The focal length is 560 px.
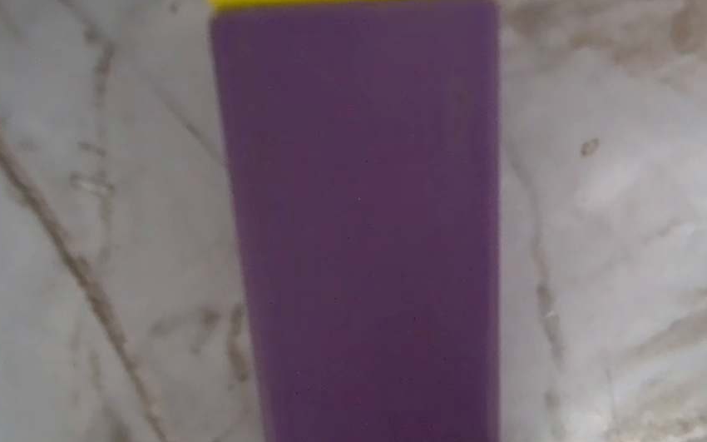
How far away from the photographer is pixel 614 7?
7.0 centimetres

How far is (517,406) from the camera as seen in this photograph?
0.079 m

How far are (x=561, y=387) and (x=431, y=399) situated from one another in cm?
2.6

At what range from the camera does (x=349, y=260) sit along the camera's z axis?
0.204 feet

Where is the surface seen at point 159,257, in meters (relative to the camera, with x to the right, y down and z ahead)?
(-0.026, 0.005, 0.079)

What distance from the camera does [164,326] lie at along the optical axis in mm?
81

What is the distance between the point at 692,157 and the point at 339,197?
0.048m

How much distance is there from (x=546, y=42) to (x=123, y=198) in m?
0.057

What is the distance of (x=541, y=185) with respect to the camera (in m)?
0.074

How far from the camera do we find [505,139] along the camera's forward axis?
0.241ft

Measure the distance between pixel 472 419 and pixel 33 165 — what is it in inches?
2.49

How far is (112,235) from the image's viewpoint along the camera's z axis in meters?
0.079

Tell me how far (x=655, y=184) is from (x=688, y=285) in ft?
0.049

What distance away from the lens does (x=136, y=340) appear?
0.082 meters

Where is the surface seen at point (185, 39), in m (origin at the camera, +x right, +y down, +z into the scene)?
(-0.020, -0.020, 0.075)

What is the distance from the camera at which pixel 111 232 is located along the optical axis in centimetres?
7.9

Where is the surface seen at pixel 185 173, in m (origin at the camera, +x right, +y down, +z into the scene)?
(-0.021, -0.005, 0.077)
